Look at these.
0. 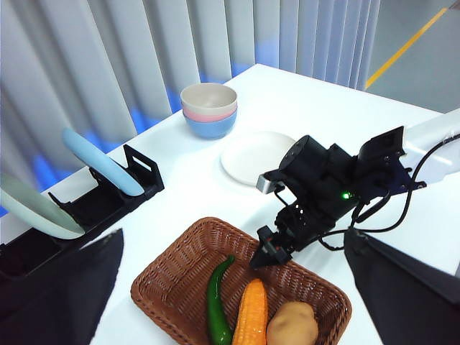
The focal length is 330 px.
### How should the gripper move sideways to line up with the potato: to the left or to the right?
right

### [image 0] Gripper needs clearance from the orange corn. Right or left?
left

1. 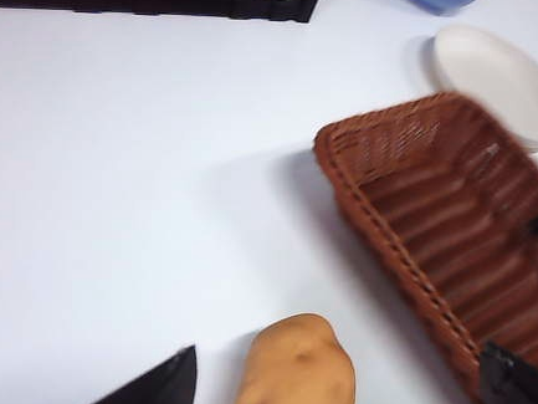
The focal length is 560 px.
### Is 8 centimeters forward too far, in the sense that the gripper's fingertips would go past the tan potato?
no

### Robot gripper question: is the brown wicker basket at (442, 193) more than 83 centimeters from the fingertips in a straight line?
no

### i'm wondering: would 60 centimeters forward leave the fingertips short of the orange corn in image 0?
no

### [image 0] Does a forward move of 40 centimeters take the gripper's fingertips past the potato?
yes

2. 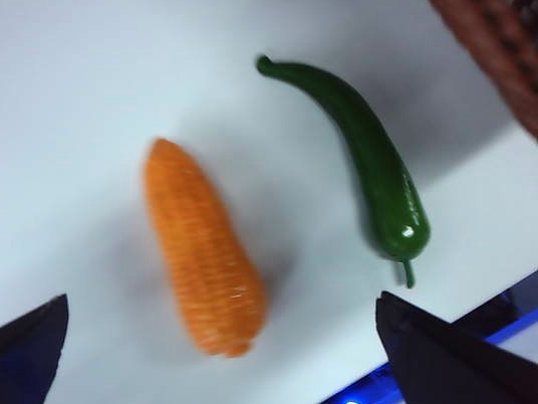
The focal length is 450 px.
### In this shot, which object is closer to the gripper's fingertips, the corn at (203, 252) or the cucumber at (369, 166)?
corn

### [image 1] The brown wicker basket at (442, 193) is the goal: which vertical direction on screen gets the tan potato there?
up

